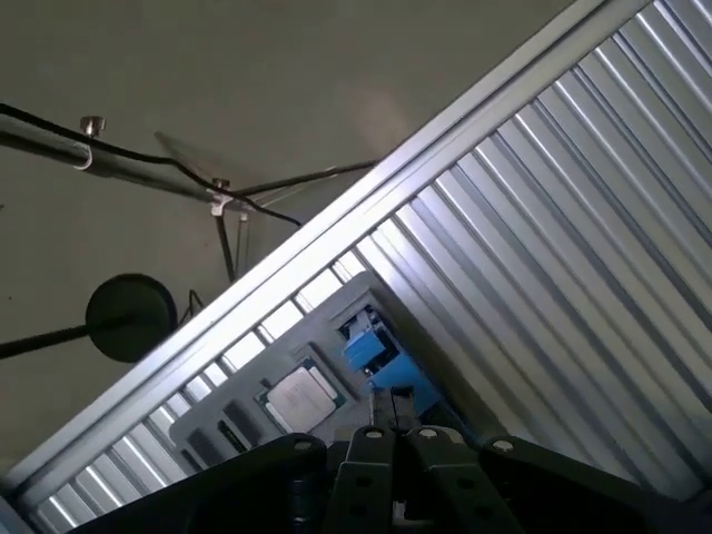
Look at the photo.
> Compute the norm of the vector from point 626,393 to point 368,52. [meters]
about 1.035 m
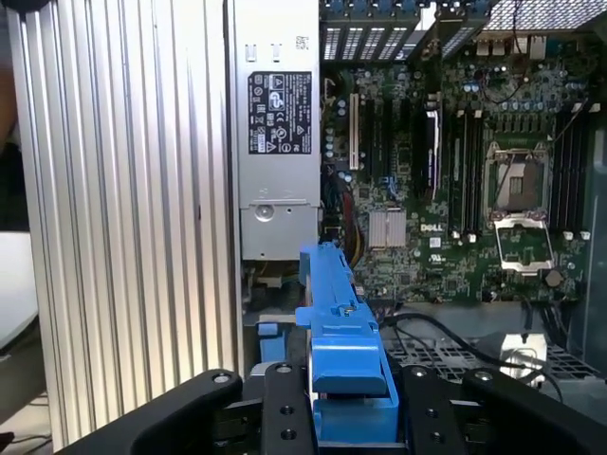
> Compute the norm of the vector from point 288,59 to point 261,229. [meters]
about 0.136 m
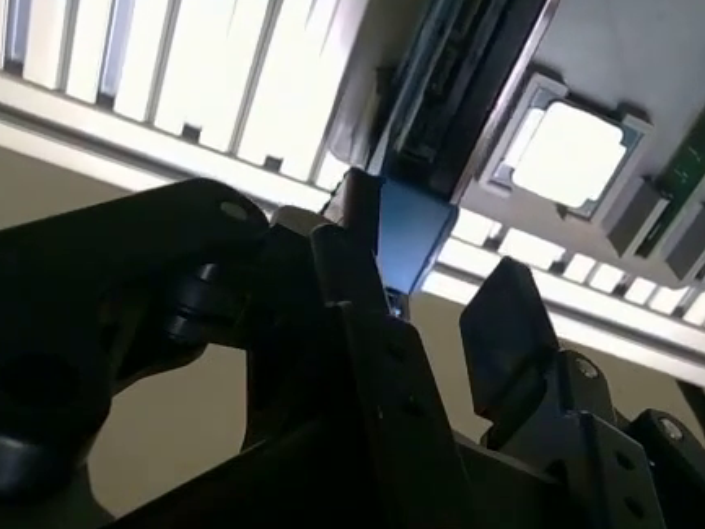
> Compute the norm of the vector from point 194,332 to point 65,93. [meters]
about 0.253 m
